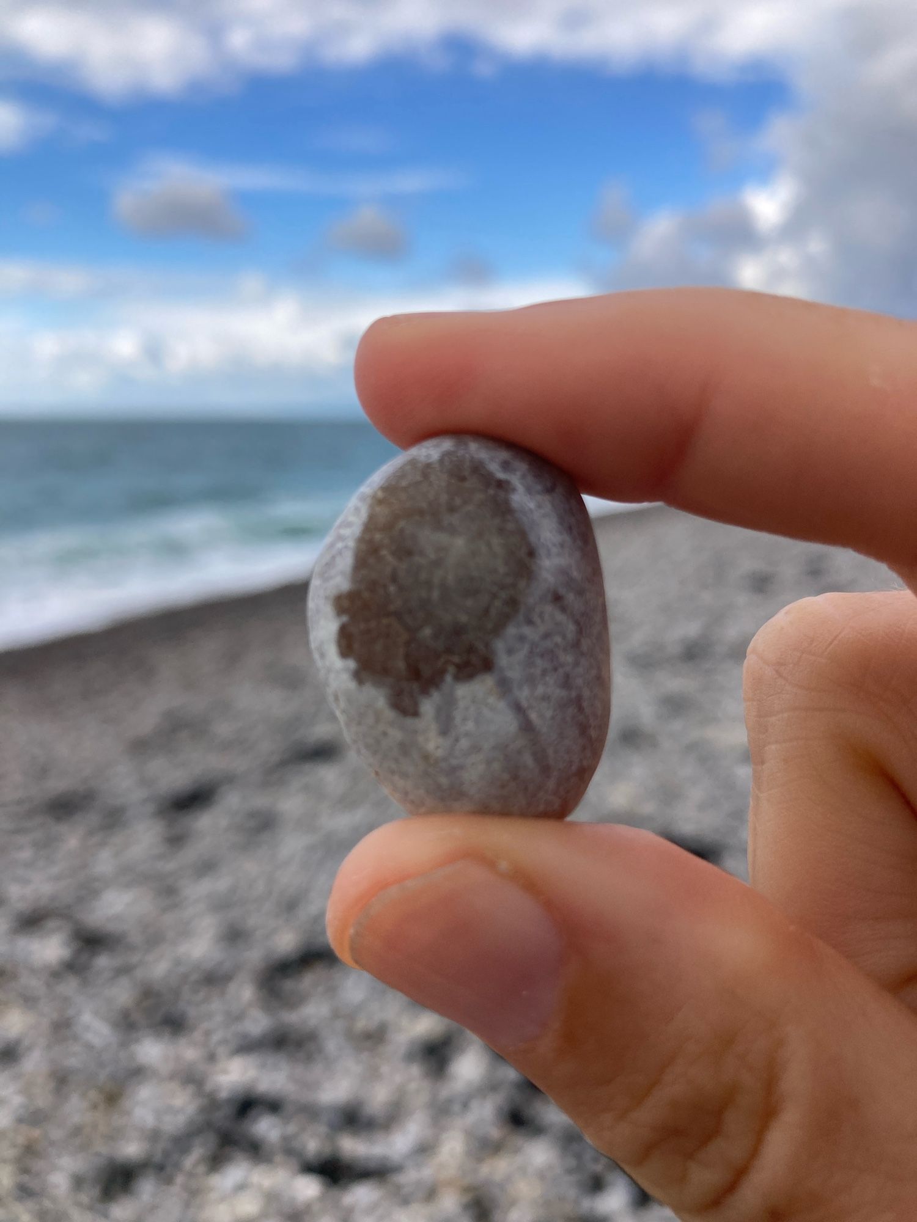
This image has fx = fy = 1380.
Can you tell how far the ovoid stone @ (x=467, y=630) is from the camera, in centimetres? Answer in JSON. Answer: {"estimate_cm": 10.2}
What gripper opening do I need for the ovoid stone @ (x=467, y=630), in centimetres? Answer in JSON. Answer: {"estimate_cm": 2.2}
